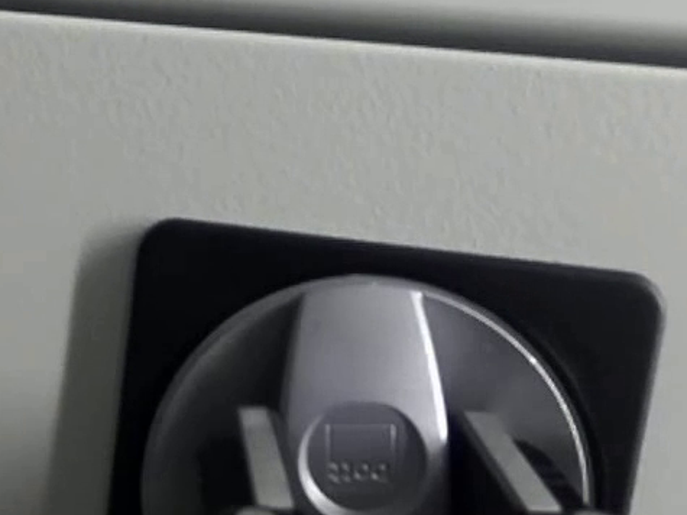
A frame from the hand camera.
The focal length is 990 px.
Kindly provide the distance between the surface at column 443, row 167 and the surface at column 644, row 324. (Unit: centimeters) A rough figure will do.
Best guess: 4 centimetres.
Check whether the distance from the camera to the surface at column 508, row 391 is below 40 centimetres. Write 1 for yes and 0 for no.
1
Measure the straight-line distance from the surface at column 609, row 417 to the surface at column 16, row 353. (Unit: centimeters) A rough figure will do.
About 11 centimetres apart.
Distance from the surface at column 84, row 337 to the surface at column 265, row 93 in centimeters? A rough figure will do.
About 5 centimetres apart.
what is distance of the surface at column 265, row 93 to the camera
(Unit: centimeters) A rough figure will do.
Around 18 centimetres.
